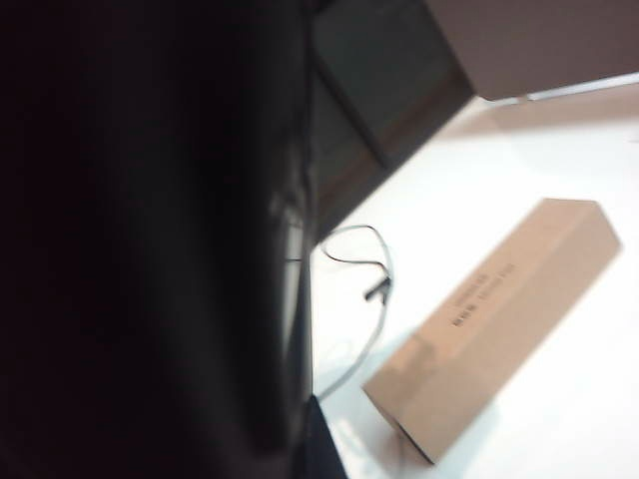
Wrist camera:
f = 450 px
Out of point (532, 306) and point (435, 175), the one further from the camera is point (435, 175).
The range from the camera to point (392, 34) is 3086 millimeters.
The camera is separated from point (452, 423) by 408 millimeters.
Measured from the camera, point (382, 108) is 3133 millimeters away.
